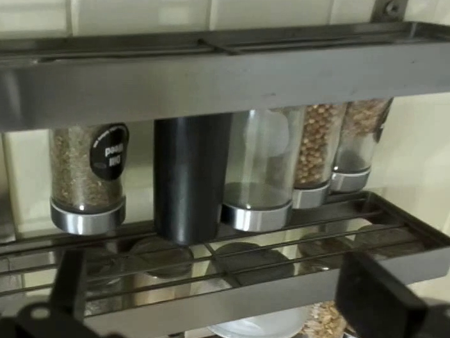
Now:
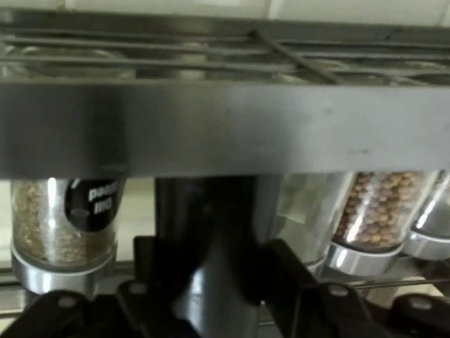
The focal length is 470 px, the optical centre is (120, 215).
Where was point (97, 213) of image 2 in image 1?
[111, 166]
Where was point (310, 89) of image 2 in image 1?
[231, 57]
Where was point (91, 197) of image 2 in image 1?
[107, 154]
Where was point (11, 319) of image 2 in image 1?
[46, 269]
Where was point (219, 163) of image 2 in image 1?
[185, 107]
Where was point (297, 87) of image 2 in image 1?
[224, 57]
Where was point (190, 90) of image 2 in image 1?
[162, 63]
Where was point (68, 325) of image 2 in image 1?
on the gripper
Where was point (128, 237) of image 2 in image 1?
[130, 203]
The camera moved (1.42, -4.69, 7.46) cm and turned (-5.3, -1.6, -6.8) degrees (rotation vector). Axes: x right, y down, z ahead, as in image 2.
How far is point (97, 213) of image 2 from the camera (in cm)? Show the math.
In image 1: (111, 166)
Lens distortion: small
Corrected for the turn = (111, 166) rotated by (5.3, 1.6, 6.8) degrees = (133, 122)
Shift in y = 122 - 213 = -91 px
Pixels from centre = 122 - 215 = -93 px
Depth = (focal length * move down - pixels from centre * move ahead) / shift = (470 * (-4.69) - (-93) * 7.46) / (-91) = (-2204.3 - (-693.78)) / (-91) = -1510.52 / (-91) = 16.6 cm
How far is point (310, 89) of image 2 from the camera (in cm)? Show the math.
In image 1: (231, 57)
Lens distortion: small
Corrected for the turn = (231, 57) rotated by (5.3, 1.6, 6.8) degrees = (271, 21)
Shift in y = 21 - 89 = -68 px
Pixels from centre = 21 - 215 = -194 px
Depth = (focal length * move down - pixels from centre * move ahead) / shift = (470 * (-4.69) - (-194) * 7.46) / (-68) = (-2204.3 - (-1447.24)) / (-68) = -757.06 / (-68) = 11.1 cm
